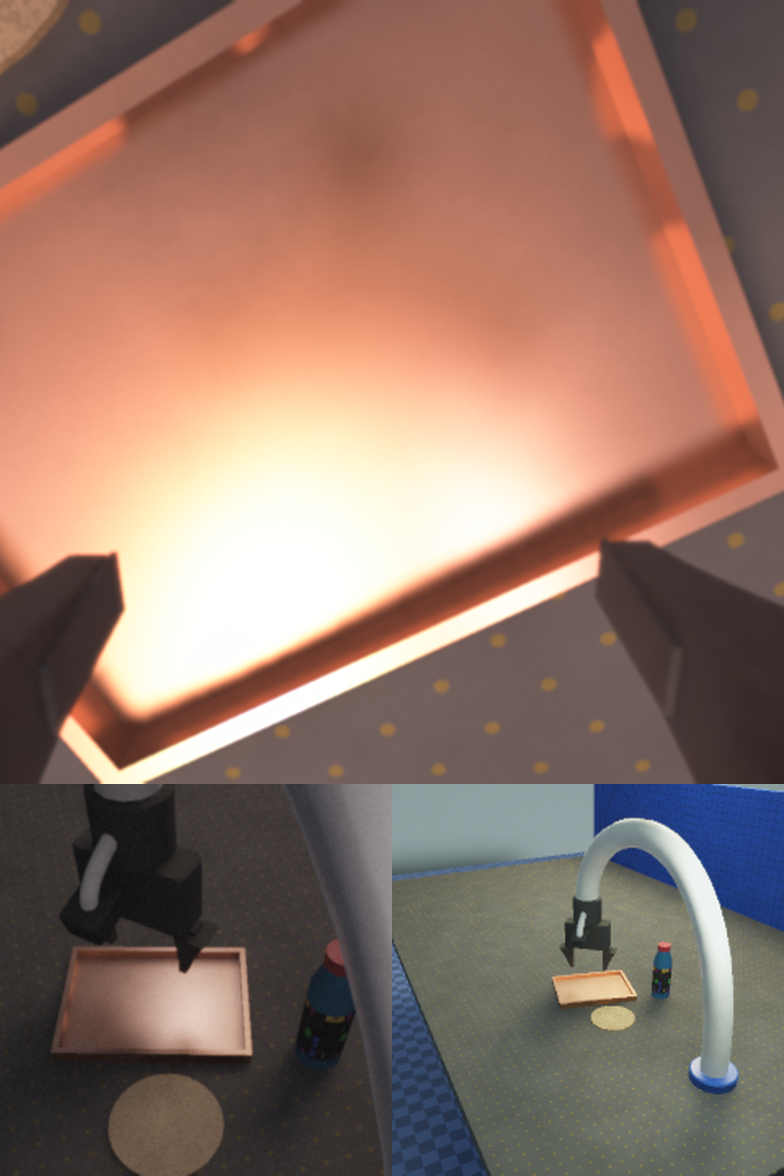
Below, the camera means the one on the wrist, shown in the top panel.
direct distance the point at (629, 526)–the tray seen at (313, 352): 8 cm
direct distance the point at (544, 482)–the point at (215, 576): 9 cm
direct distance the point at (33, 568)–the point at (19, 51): 12 cm
